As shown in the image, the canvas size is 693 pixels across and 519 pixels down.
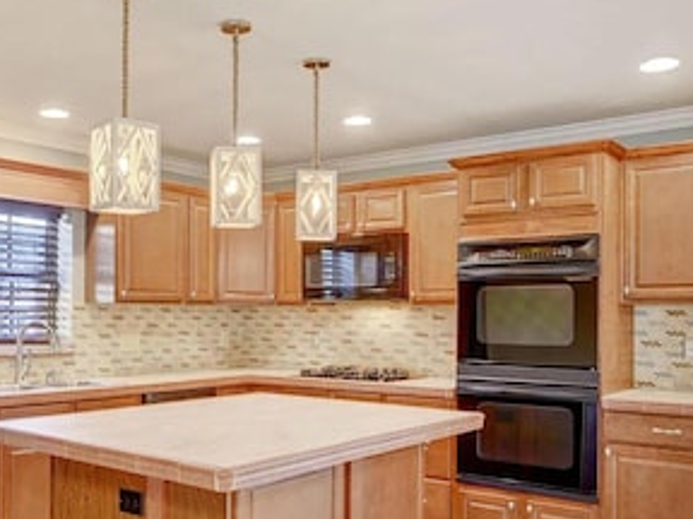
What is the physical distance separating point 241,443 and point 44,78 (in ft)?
7.18

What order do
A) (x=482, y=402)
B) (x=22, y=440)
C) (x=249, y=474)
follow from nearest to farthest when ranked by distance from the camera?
1. (x=249, y=474)
2. (x=22, y=440)
3. (x=482, y=402)

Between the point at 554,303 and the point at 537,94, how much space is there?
1.09m

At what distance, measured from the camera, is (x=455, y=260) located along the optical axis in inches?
198

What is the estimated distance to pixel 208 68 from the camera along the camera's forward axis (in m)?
3.73

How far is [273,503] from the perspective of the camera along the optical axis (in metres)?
2.68

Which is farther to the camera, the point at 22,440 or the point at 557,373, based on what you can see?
the point at 557,373

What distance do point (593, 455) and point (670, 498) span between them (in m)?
0.39

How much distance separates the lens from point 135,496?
8.73 ft

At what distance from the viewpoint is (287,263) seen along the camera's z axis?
5766 millimetres

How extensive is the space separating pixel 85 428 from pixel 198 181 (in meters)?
3.47

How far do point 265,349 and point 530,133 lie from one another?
2545 millimetres

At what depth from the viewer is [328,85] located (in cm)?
402

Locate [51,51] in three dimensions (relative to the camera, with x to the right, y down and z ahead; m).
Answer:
(-1.26, -0.89, 3.43)

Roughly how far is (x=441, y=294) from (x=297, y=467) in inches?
111

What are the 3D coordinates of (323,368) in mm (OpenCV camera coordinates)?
(-171, 766, 5776)

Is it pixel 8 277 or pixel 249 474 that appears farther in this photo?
pixel 8 277

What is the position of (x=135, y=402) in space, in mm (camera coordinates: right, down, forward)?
(-1200, 813, 4597)

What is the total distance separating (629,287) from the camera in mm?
4488

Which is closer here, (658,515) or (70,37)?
(70,37)

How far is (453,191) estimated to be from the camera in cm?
513

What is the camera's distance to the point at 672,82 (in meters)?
4.10

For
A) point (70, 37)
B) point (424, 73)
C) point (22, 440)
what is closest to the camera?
point (22, 440)
